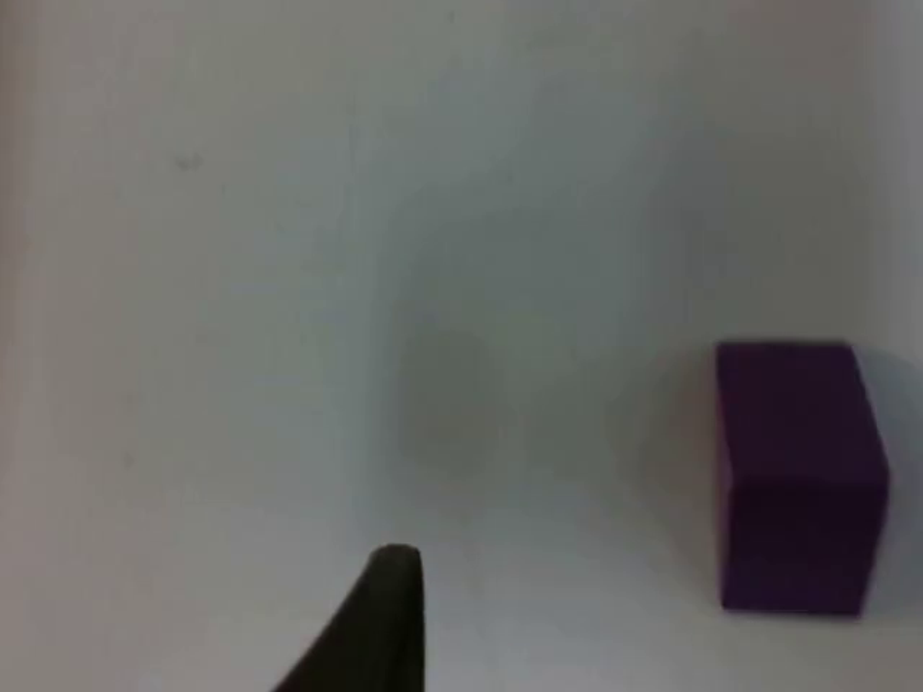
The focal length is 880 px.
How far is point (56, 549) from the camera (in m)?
0.225
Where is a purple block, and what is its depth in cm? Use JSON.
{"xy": [802, 467], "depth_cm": 16.7}
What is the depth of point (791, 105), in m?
0.213
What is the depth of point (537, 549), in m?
0.206
